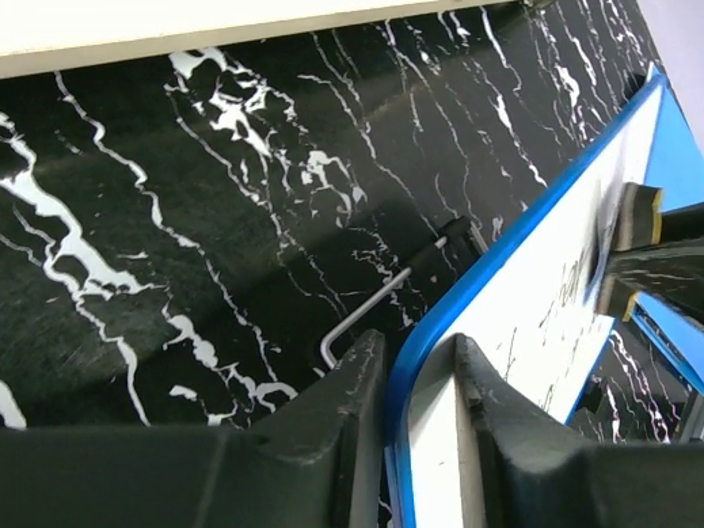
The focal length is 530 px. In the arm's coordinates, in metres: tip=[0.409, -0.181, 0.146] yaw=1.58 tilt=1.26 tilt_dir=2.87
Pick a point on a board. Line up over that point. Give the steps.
Board: at (525, 300)
Where the gripper would land: (422, 347)
Error right in the picture ≈ 0.051 m
Error up in the picture ≈ 0.024 m
Picture right, in the arm's axes = (cos(yaw), sin(yaw)) = (cos(1.58), sin(1.58)) = (-0.009, 1.000)
Picture up, in the arm's axes = (-sin(yaw), cos(yaw)) = (-1.000, -0.009)
Move = error right * picture right + error up * picture up = 0.051 * (-0.009, 1.000) + 0.024 * (-1.000, -0.009) = (-0.024, 0.051) m
Target = tip + move = (0.409, -0.181) + (-0.024, 0.051) = (0.385, -0.130) m
Distance to move = sqrt((-0.024)^2 + 0.051^2) = 0.056 m
Lined up to begin with (within 0.02 m)? 0.056 >= 0.02, so no
